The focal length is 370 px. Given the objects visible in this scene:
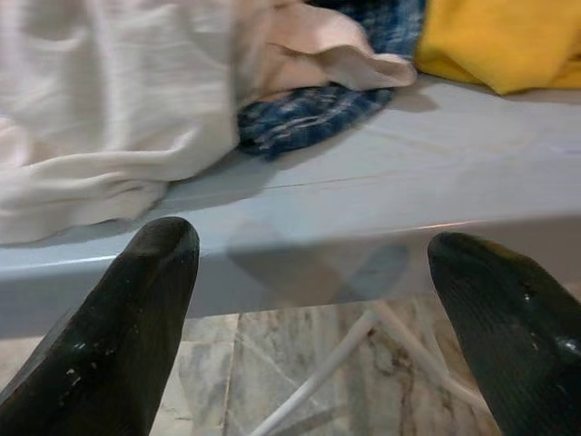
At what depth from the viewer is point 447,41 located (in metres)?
0.19

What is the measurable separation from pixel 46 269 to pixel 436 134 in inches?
6.98

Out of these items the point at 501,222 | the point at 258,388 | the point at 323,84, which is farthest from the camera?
the point at 258,388

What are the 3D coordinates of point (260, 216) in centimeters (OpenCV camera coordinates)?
(-1.3, -0.1, 14.8)

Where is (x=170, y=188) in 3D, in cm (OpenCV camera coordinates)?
(-5.5, -1.3, 16.5)

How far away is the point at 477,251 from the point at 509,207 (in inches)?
2.80

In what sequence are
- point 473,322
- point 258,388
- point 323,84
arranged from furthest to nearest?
1. point 258,388
2. point 323,84
3. point 473,322

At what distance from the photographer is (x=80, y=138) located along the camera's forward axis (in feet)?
0.49

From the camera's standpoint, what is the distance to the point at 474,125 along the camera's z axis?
0.590ft

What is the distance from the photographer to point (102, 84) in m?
0.15

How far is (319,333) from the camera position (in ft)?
2.90

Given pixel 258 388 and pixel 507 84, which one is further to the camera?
pixel 258 388

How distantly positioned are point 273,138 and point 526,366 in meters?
0.13

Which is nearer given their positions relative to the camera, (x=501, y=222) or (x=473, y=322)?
(x=473, y=322)

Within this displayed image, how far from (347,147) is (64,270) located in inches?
5.17

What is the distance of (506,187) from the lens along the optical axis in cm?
14.7

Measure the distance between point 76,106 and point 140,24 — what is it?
42 mm

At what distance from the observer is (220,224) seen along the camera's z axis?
0.480 ft

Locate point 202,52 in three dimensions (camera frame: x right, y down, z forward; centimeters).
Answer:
(-3.8, -6.9, 15.3)

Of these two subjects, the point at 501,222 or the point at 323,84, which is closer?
the point at 501,222

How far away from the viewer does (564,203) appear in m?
0.14

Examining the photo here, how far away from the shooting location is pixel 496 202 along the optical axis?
5.56 inches

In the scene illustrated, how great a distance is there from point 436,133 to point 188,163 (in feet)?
0.39
